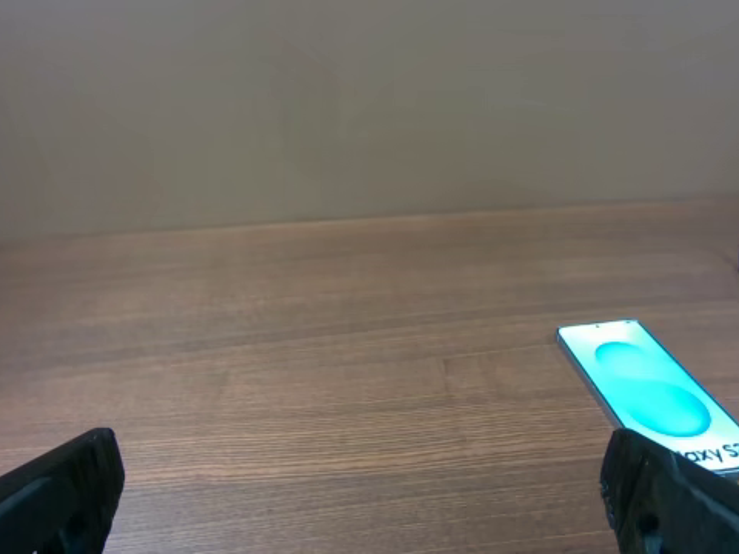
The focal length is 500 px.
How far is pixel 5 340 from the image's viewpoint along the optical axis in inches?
16.72

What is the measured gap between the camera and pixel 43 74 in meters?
0.518

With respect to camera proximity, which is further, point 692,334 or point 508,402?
point 692,334

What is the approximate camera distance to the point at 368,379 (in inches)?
14.38

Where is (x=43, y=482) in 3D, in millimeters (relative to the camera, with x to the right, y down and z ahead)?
(-48, 30, 72)

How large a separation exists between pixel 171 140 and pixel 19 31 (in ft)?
0.562

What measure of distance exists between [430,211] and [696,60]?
1.123ft

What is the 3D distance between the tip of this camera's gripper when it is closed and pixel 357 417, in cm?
24.6

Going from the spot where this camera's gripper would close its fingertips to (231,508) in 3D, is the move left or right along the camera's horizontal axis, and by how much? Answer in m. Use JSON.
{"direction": "left", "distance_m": 0.076}

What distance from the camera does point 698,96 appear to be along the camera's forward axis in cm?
58.0

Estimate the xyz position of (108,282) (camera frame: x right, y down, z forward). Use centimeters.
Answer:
(-26.5, 0.5, 50.5)

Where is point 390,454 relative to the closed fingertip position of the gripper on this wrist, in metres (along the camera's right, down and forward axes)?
(0.014, 0.075, 0.211)

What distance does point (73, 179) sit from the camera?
0.574m

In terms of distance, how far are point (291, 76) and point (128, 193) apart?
0.781ft

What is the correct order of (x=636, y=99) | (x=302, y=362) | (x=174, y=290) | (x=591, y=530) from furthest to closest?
1. (x=636, y=99)
2. (x=174, y=290)
3. (x=302, y=362)
4. (x=591, y=530)

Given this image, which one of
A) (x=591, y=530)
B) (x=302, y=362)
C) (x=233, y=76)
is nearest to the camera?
(x=591, y=530)

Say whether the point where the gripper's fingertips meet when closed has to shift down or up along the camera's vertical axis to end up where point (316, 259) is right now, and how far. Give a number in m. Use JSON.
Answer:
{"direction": "up", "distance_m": 0.053}

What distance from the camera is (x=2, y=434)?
33.1 cm

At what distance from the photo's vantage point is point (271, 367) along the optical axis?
382 mm

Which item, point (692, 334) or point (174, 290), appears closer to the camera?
point (692, 334)

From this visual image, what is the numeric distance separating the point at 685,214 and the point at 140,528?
636 mm

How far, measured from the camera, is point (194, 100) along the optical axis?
0.542 metres

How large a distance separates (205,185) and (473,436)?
0.432m

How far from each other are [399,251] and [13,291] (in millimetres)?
396

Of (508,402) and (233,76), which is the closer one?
(508,402)

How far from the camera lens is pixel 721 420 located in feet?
1.002

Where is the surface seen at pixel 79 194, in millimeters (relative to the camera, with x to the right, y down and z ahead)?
(-342, -97, 584)
